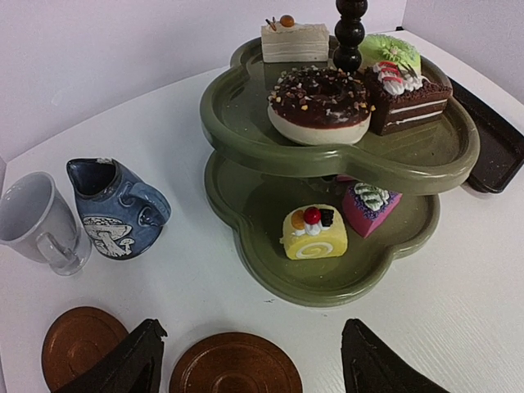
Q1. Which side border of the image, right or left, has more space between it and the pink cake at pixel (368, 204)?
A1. left

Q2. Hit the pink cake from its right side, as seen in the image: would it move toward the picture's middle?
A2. yes

